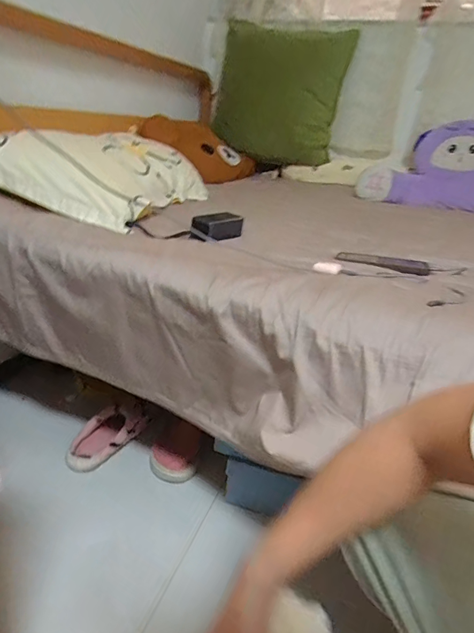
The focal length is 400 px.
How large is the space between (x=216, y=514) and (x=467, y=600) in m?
0.502

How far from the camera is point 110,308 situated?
654 mm

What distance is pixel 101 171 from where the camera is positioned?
828mm

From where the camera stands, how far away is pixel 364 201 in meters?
1.397

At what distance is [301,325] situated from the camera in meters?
0.544

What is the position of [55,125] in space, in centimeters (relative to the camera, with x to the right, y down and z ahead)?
(-46.5, -48.9, 102.9)

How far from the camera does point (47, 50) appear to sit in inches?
47.34

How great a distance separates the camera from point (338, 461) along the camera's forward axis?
346 mm

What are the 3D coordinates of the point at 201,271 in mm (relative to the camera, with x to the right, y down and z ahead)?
(-55, -71, 629)

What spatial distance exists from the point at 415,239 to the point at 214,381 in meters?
0.688

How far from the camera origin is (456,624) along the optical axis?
34.2 cm

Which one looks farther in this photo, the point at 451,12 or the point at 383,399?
the point at 451,12

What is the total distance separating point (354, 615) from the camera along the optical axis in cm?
60.0

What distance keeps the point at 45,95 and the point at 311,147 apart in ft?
3.178

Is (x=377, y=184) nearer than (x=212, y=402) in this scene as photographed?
No

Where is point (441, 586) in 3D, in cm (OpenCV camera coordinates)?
(18.2, 24.0, 35.8)

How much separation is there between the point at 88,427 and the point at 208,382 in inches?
17.11

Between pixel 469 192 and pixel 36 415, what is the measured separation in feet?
4.764

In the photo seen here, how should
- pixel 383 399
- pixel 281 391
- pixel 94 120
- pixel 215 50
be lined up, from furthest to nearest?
pixel 215 50 > pixel 94 120 > pixel 281 391 > pixel 383 399

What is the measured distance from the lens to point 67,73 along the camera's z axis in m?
1.271

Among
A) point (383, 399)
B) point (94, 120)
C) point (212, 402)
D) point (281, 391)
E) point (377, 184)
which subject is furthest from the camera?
point (377, 184)

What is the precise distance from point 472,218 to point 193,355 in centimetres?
113.0

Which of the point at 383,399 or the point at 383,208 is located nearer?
the point at 383,399
